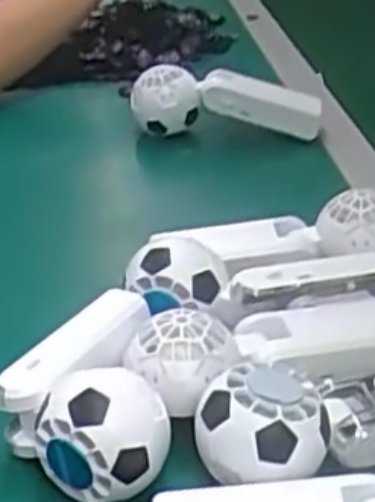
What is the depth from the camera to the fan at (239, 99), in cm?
81.8
